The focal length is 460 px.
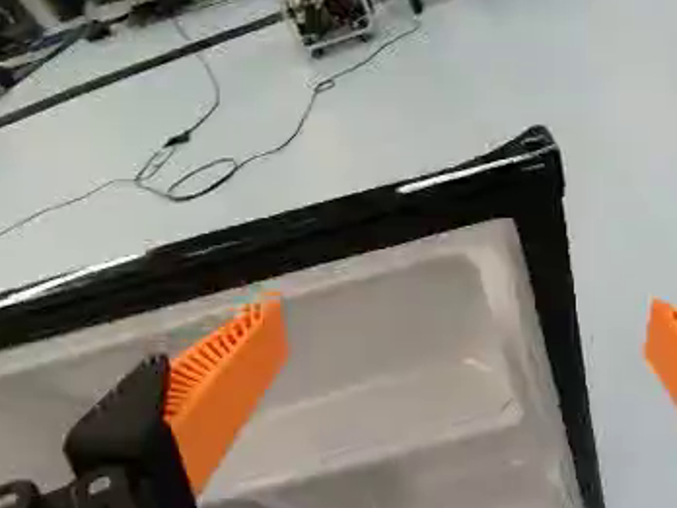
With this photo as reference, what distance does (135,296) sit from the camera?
1.081 feet

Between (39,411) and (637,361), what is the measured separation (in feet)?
3.164

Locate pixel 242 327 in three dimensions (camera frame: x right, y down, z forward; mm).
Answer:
(-30, 24, 174)

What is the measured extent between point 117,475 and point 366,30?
3.254 m

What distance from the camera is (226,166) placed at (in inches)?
94.34

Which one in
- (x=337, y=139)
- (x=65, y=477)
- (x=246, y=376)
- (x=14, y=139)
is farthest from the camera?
(x=14, y=139)

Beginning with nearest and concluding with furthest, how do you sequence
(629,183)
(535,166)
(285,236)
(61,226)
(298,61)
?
(535,166), (285,236), (629,183), (61,226), (298,61)

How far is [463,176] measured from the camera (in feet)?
0.838

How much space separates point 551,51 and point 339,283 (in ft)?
7.305

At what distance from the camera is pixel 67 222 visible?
101.07 inches

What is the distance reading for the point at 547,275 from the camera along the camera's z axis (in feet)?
0.978

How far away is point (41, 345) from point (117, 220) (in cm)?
216.0

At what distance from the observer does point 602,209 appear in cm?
121.4

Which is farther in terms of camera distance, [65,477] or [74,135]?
[74,135]

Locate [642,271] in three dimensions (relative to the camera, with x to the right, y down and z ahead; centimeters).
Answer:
(74.8, 5.4, 102.2)

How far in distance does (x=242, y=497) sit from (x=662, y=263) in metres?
1.071

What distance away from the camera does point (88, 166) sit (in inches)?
119.58

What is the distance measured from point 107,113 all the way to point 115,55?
5.669 feet

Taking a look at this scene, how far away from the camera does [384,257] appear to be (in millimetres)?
291

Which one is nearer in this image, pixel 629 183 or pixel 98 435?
pixel 98 435

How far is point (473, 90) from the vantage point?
202.1 cm

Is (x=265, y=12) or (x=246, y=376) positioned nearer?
(x=246, y=376)

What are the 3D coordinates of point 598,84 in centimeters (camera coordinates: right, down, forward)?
(104.7, -69.4, 166.4)
